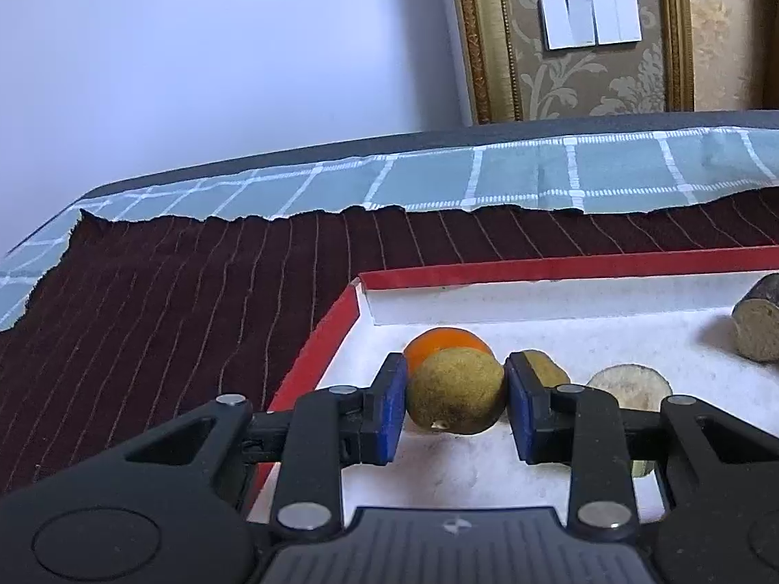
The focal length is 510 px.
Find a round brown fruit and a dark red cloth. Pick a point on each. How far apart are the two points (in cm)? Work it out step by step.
Round brown fruit: pixel (456, 390), depth ≈ 13.3 cm
Dark red cloth: pixel (188, 287), depth ≈ 35.2 cm
Offset across the image ≈ 20.4 cm
Depth offset = 35.2 − 13.3 = 21.9 cm
Distance = √(offset across the image² + depth offset²) = √(20.4² + 21.9²) = 29.9 cm
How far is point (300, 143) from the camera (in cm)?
86.9
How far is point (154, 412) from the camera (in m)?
0.236
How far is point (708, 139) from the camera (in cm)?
44.8
